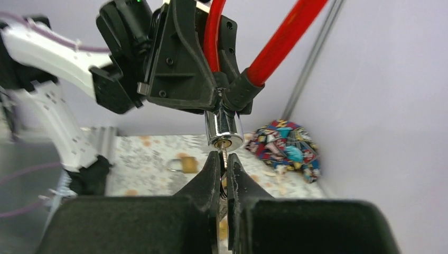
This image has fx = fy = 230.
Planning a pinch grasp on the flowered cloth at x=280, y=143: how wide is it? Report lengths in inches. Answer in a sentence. Width-wise, the flowered cloth at x=280, y=143 comes in at 10 inches.
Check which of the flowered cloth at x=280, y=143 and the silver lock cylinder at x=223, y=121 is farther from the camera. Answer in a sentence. Of the flowered cloth at x=280, y=143 and the silver lock cylinder at x=223, y=121, the more remote from the camera is the flowered cloth.
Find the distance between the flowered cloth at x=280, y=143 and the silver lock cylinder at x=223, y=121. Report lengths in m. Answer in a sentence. The actual distance between the flowered cloth at x=280, y=143 and the silver lock cylinder at x=223, y=121 is close to 0.77 metres.
